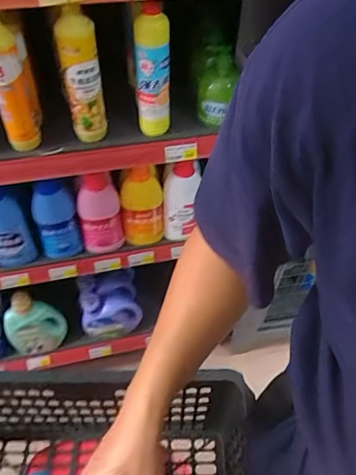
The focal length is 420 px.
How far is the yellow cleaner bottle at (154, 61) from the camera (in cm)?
72.8
